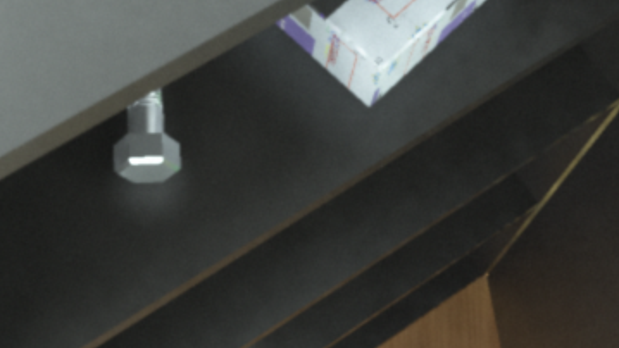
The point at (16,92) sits 8.7 inches from the camera.
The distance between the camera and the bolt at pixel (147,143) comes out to 14.3 inches.
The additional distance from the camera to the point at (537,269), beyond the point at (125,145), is 15.1 inches.
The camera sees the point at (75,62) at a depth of 8.9 inches.
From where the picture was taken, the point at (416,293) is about 33.5 inches away.
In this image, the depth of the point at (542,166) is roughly 27.4 inches.
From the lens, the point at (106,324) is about 14.1 inches away.
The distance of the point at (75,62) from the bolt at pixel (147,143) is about 5.5 inches.
